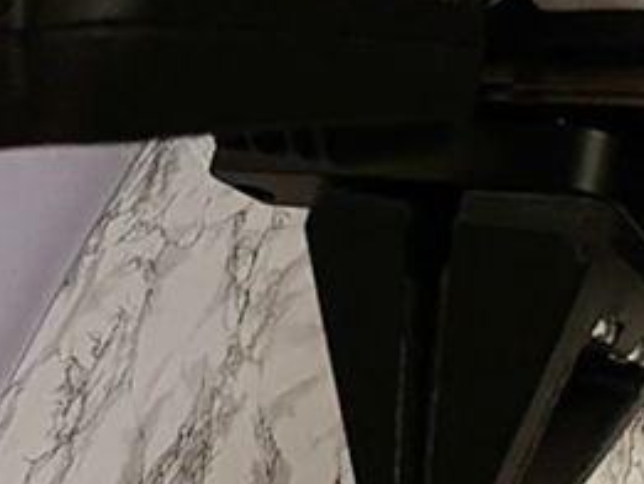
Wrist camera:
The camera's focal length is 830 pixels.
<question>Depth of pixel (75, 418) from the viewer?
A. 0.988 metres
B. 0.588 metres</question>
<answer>B</answer>
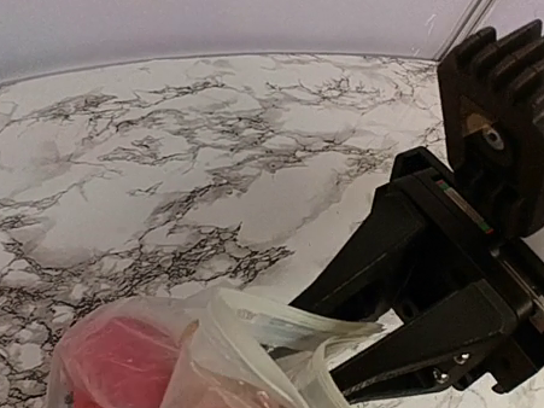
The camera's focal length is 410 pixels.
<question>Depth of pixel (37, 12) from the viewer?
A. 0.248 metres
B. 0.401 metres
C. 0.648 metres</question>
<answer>B</answer>
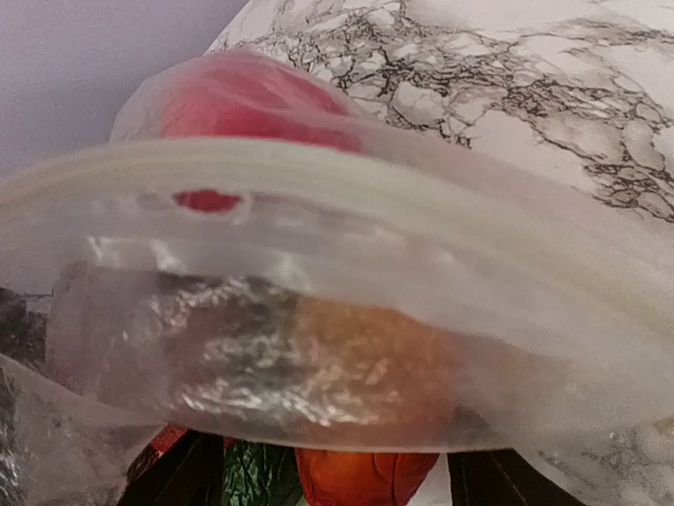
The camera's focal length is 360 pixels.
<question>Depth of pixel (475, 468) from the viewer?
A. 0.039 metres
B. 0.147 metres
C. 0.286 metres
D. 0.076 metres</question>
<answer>D</answer>
